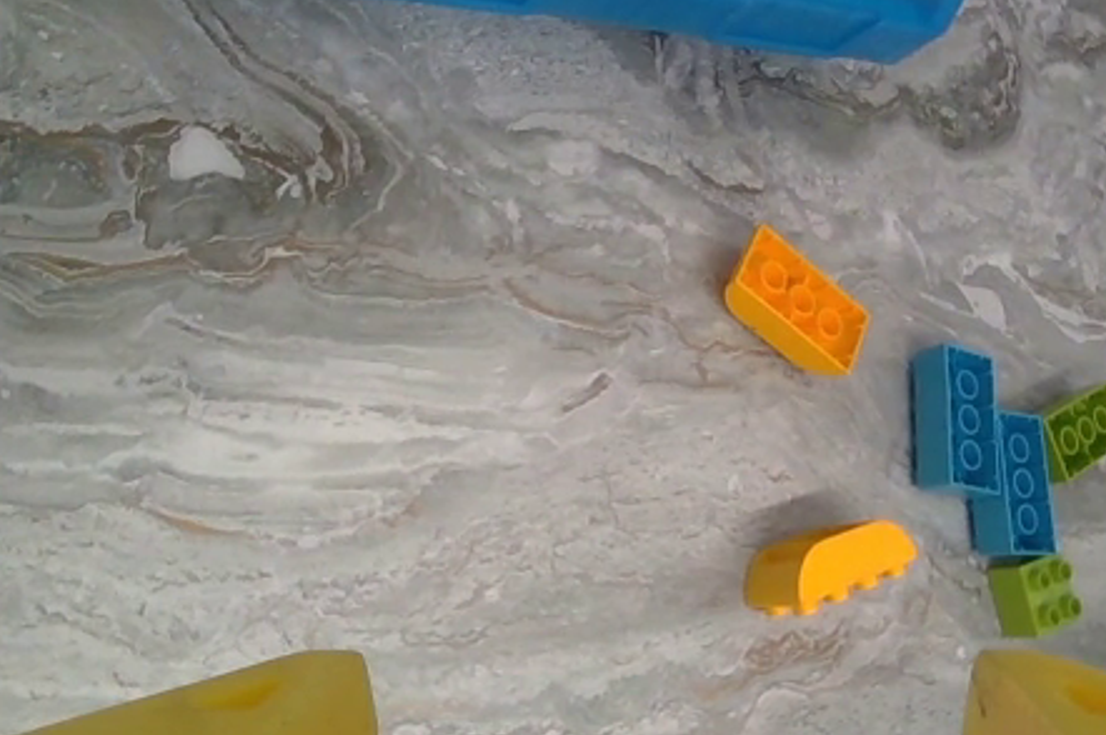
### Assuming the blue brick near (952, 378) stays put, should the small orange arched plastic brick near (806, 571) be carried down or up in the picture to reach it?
Up

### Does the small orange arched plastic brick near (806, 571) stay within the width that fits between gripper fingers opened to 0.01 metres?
No

